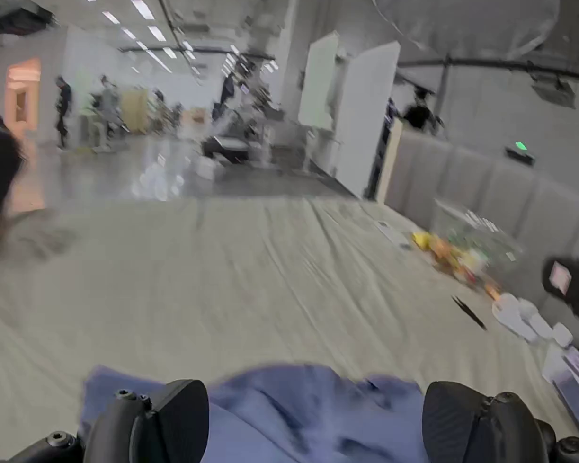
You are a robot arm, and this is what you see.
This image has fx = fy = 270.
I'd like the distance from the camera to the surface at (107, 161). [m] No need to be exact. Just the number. 3.6
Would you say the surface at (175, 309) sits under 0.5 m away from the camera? Yep
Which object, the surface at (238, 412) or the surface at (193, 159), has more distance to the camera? surface at (193, 159)
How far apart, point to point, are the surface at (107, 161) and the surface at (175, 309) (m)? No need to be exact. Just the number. 4.4
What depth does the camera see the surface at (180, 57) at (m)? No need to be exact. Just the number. 5.3
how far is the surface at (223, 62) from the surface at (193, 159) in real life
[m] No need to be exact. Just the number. 3.4
